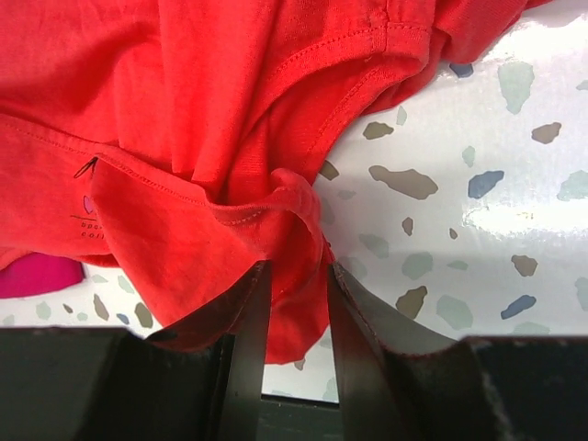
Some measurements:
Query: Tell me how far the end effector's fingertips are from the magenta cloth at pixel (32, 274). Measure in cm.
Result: ~22.5 cm
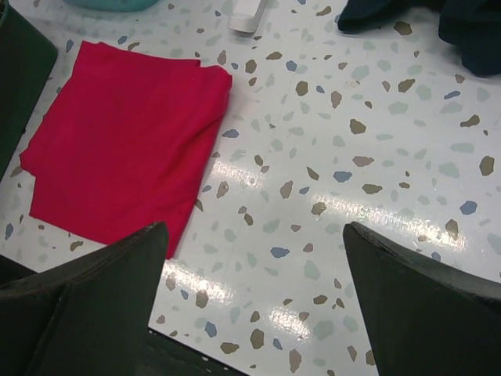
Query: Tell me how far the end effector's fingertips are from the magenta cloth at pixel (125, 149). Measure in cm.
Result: ~28.0 cm
